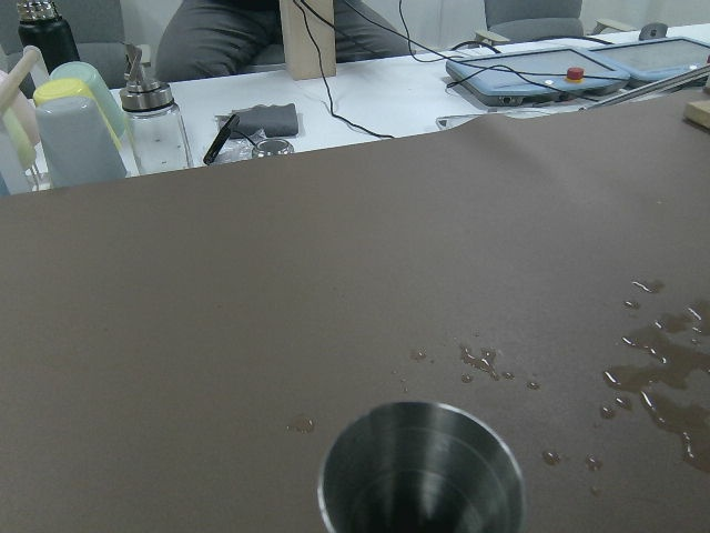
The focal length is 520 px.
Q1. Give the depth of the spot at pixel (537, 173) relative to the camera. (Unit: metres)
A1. 0.490 metres

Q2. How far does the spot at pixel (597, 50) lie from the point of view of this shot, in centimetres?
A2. 110.9 centimetres

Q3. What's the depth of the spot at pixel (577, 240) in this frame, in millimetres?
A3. 399 millimetres

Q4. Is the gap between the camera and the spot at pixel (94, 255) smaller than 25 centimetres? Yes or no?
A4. No

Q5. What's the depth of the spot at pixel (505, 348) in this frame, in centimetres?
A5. 31.0 centimetres

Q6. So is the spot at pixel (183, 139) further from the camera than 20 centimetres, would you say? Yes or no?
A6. Yes

